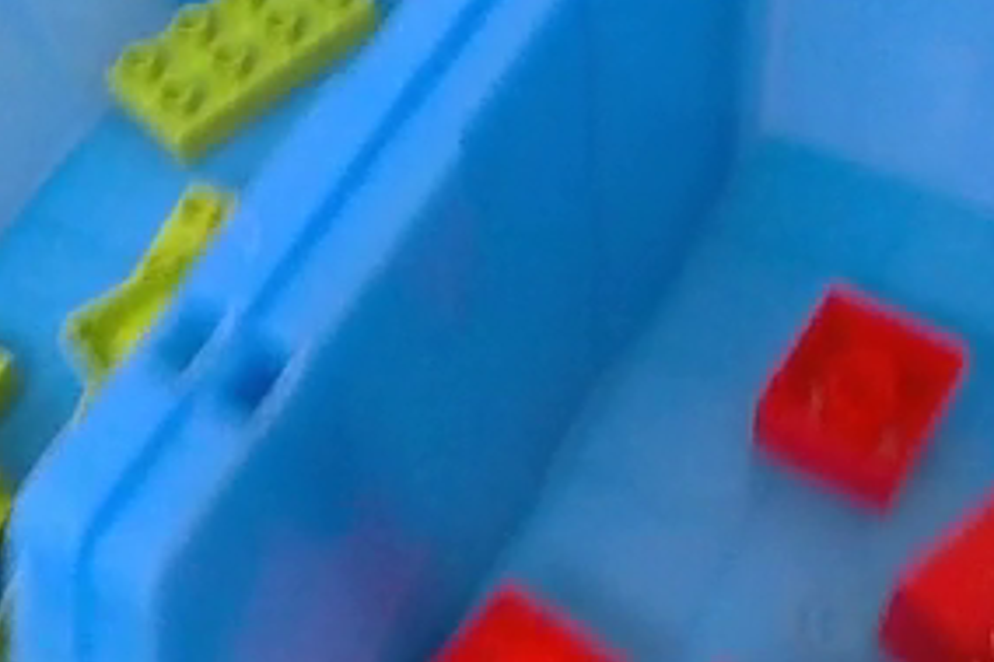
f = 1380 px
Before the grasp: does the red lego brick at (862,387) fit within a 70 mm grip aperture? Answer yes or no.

Yes.

